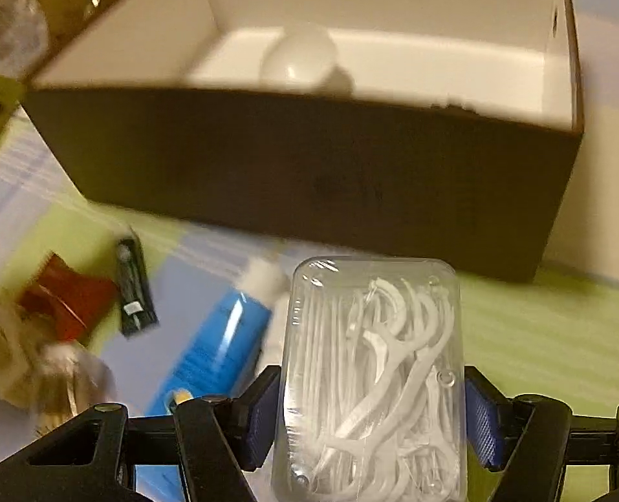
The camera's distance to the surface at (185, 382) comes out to 0.24m.
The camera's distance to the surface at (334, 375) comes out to 0.13m.
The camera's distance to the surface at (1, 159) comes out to 0.44m.
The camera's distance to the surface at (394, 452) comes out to 0.12m.
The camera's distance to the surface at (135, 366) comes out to 0.27m.
